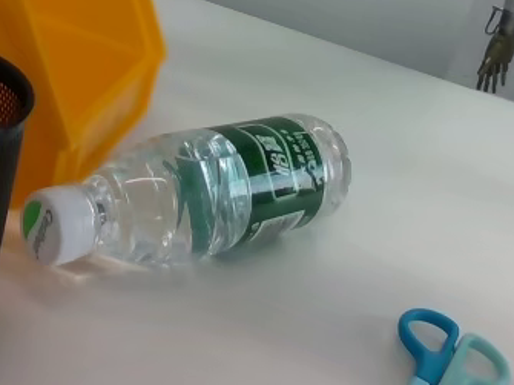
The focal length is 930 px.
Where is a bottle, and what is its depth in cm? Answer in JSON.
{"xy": [189, 195], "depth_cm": 41.5}
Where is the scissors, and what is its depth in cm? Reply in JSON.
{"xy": [441, 382], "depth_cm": 39.9}
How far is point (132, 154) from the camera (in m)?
0.418
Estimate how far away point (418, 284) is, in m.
0.485
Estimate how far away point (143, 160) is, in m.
0.414
